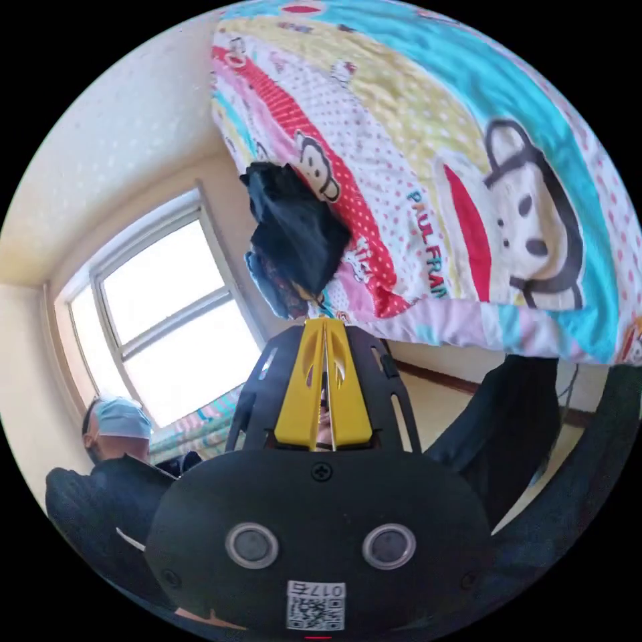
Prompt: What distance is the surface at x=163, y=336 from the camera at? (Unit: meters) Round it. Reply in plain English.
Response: The surface at x=163, y=336 is at a depth of 0.96 meters.

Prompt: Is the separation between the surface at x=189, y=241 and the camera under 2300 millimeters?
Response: Yep

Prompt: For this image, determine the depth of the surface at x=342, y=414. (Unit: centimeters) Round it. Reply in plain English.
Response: The z-distance from the camera to the surface at x=342, y=414 is 7 centimeters.

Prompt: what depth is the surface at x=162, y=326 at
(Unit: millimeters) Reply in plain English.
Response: Along the camera's viewing axis, the surface at x=162, y=326 is 958 millimeters out.

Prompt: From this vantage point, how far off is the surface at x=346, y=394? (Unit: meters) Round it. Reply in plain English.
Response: The camera sees the surface at x=346, y=394 at a depth of 0.07 meters.

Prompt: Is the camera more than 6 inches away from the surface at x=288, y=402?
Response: Nope

